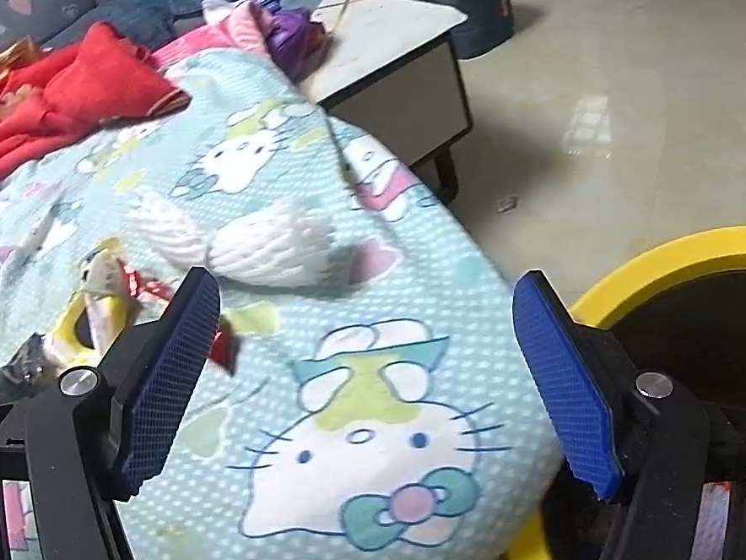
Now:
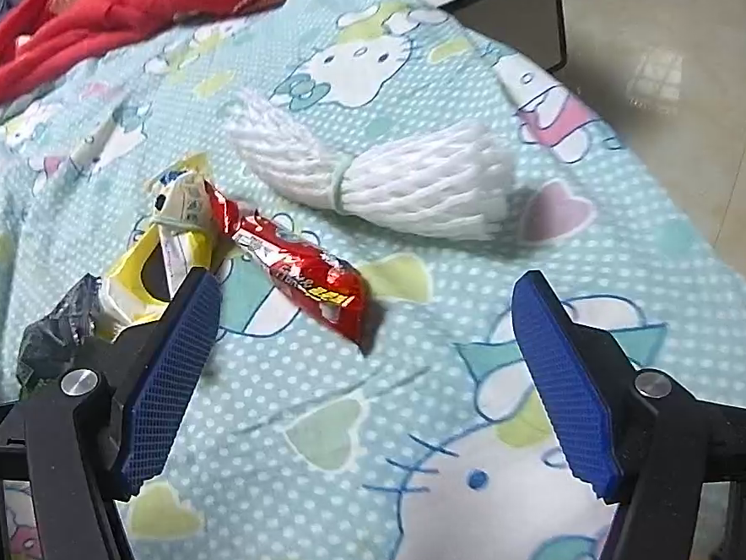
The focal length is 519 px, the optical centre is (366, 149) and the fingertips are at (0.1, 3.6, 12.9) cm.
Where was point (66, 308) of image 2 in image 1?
[20, 358]
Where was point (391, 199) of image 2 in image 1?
[240, 260]
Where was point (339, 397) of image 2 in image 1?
[213, 406]
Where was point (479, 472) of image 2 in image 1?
[306, 451]
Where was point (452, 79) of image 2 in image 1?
[307, 163]
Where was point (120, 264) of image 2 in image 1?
[58, 323]
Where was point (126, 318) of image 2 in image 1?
[64, 363]
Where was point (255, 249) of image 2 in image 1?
[152, 305]
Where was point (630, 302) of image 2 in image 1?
[421, 322]
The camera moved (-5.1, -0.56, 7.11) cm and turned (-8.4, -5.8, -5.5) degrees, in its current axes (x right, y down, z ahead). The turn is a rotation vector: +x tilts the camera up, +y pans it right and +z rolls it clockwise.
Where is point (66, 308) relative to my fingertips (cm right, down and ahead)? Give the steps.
In image 1: (20, 358)
Lens distortion: too large to triangulate
Estimated depth ≈ 20.1 cm
Right of the camera ≈ -13.8 cm
Down from the camera ≈ 7.3 cm
From the fingertips = (right, down, depth) - fingertips = (-13.8, 7.3, 20.1) - (0.1, 3.6, 12.9) = (-13.9, 3.7, 7.2) cm
Would the fingertips close on that exact spot? no
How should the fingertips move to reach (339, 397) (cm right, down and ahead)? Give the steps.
In image 1: (213, 406)
Lens distortion: too large to triangulate
Estimated depth ≈ 17.0 cm
Right of the camera ≈ -1.0 cm
Down from the camera ≈ 8.8 cm
From the fingertips = (right, down, depth) - fingertips = (-1.0, 8.8, 17.0) - (0.1, 3.6, 12.9) = (-1.1, 5.2, 4.1) cm
Would the fingertips close on that exact spot? no
